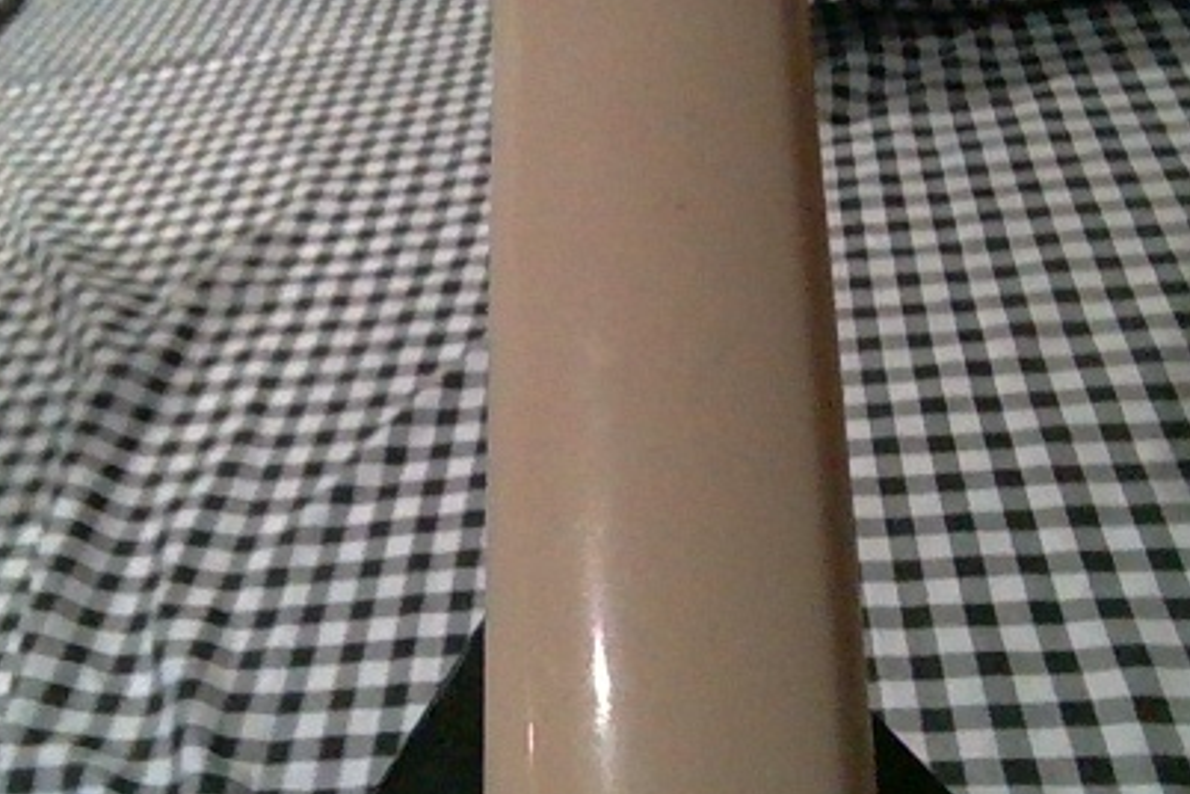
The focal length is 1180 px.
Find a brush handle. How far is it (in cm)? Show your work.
Location: (664, 250)
Endpoints: (493, 372), (836, 361)
Apparent size = sqrt((836 - 493)**2 + (372 - 361)**2) = 343 px
Real size ~ 2.3 cm
Depth = focal length * real size / apparent size = 1180 * 2.3 / 343 = 7.9 cm
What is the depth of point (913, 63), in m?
0.666
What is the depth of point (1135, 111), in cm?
59.6
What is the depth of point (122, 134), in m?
0.865
